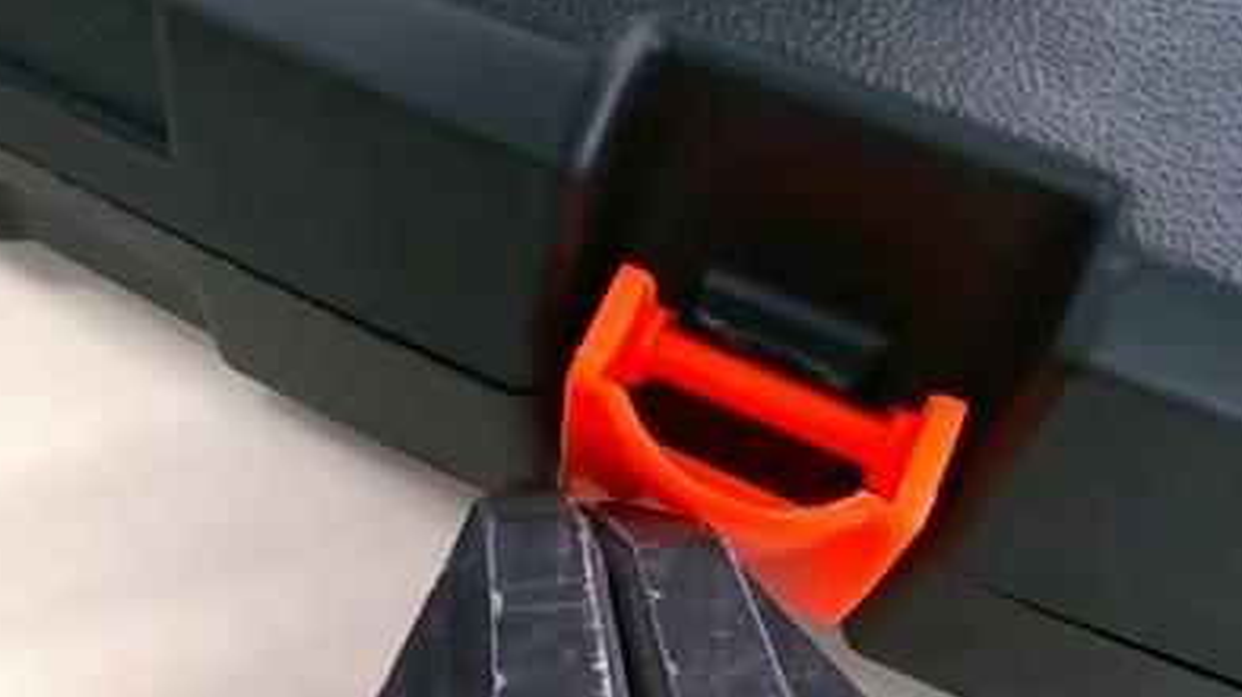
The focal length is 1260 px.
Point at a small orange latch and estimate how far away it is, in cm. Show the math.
Location: (819, 559)
Edges: (567, 377), (922, 522)
Span in the image = √((922 − 567)² + (522 − 377)²) = 383 px
True span ≈ 2.7 cm
Depth = focal length × true span ÷ span in the image = 1260 × 2.7 ÷ 383 = 8.9 cm
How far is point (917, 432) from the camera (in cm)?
9.3
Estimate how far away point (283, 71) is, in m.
0.097
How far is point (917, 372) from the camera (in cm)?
9.8
